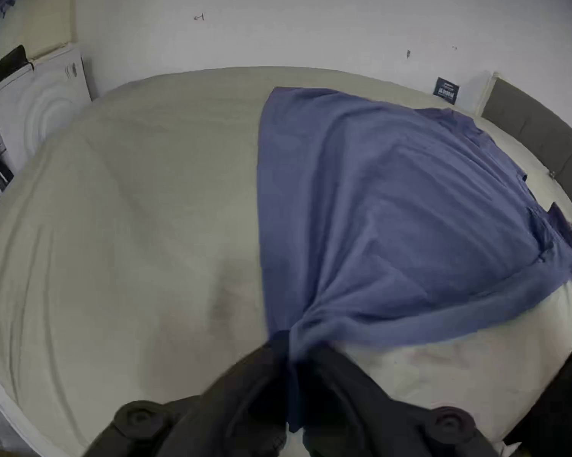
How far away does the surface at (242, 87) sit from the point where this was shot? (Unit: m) 0.435 m
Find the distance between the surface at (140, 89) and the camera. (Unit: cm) 55.8 cm
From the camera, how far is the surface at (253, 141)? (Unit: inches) 9.7 in
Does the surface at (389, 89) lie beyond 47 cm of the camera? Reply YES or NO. YES
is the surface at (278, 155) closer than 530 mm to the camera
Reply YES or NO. YES
